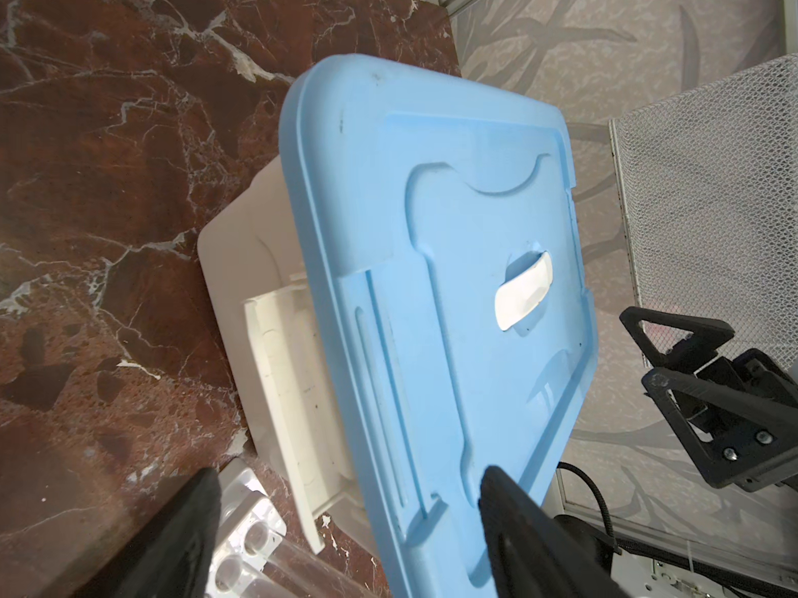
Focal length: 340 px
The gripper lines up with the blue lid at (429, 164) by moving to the right.
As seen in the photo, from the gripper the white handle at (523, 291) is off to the right.
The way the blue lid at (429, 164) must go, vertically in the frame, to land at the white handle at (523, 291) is down.
